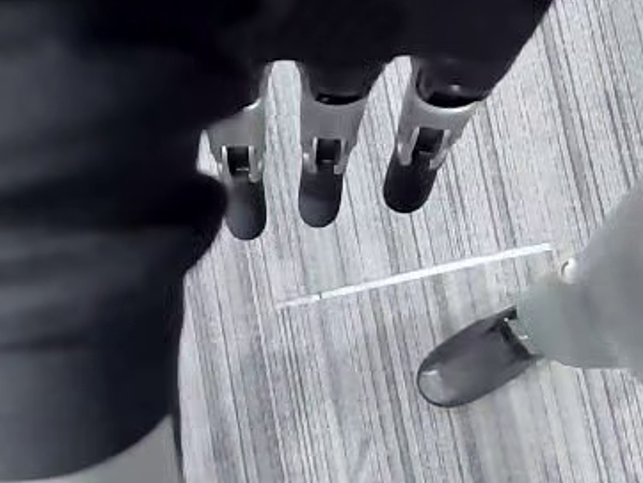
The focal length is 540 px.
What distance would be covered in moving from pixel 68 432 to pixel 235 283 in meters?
0.60

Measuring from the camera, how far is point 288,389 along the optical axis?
0.62 m

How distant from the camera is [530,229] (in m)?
0.57

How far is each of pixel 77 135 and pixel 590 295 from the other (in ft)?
0.73

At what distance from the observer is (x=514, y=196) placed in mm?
573

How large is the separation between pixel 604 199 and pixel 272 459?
17.92 inches

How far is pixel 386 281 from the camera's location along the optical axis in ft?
1.97

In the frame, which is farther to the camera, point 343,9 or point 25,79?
point 343,9

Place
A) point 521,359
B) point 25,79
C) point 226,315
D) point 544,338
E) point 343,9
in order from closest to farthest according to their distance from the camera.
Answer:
1. point 25,79
2. point 343,9
3. point 544,338
4. point 521,359
5. point 226,315

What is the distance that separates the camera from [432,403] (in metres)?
0.57

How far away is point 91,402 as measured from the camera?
2.20 inches

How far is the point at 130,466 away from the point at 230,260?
0.60m

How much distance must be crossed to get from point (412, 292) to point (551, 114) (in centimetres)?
22.9

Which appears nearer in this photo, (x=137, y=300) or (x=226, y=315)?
(x=137, y=300)

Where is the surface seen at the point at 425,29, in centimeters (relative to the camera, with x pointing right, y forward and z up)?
(1.6, 8.9, 3.3)

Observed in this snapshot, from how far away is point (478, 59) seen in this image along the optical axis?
108 mm

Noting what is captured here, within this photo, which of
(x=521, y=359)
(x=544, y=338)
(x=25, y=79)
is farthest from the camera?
(x=521, y=359)

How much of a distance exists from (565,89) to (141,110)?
0.60 meters

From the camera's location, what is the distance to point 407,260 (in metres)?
0.60

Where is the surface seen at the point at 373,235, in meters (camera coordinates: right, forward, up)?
(0.059, 0.608, 0.005)

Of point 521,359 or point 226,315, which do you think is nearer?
point 521,359

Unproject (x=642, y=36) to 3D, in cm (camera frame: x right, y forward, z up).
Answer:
(31.2, 55.7, 19.9)

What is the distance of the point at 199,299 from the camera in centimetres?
65.8
